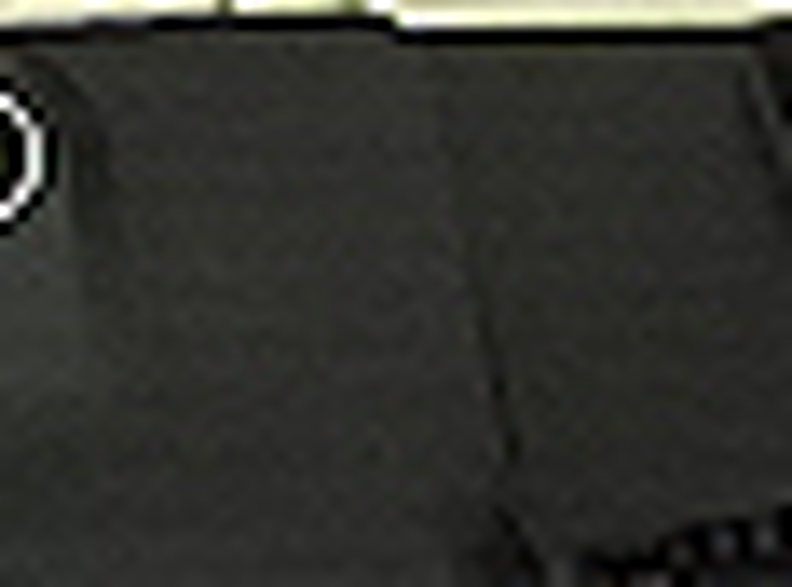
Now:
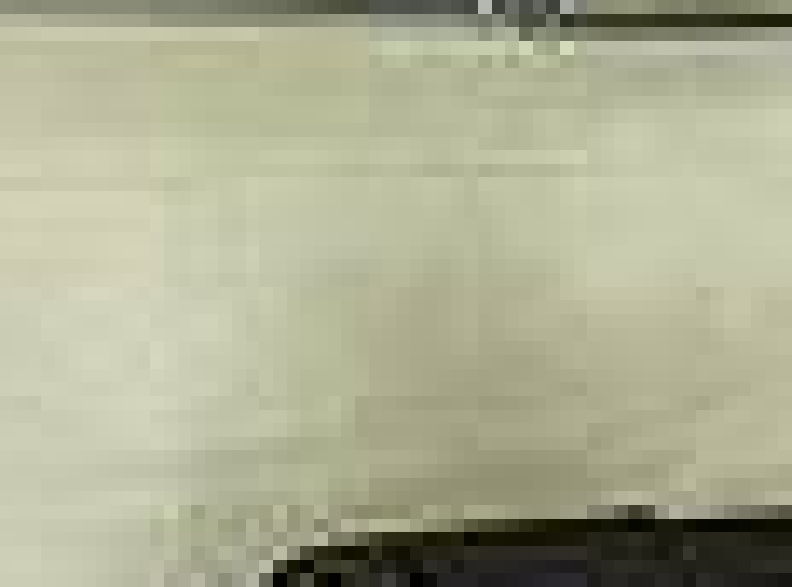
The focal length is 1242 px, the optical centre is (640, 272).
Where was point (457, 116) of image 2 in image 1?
out of view
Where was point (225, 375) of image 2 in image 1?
out of view
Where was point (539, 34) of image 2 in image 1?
out of view
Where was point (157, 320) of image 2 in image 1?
out of view
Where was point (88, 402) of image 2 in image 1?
out of view
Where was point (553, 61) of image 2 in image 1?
out of view
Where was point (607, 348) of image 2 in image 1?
out of view
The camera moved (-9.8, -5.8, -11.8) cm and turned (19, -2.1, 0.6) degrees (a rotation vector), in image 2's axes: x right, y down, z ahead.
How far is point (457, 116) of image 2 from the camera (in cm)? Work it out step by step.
Match in image 1: out of view, so can't triangulate
Estimated depth ~ 105.1 cm
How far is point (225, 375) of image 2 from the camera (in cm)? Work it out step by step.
Match in image 1: out of view, so can't triangulate
Estimated depth ~ 87.0 cm
